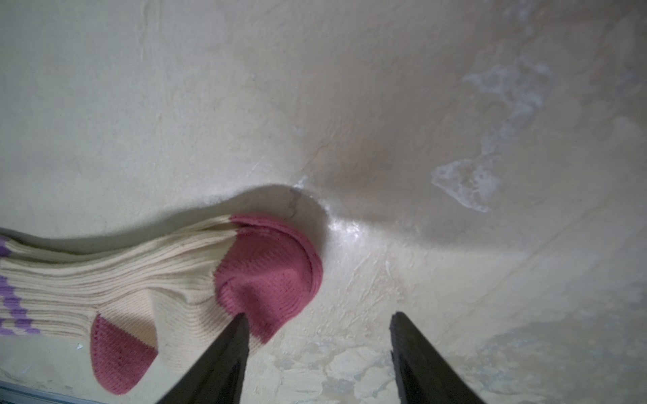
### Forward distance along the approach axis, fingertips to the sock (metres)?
0.037 meters

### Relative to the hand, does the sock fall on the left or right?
Left

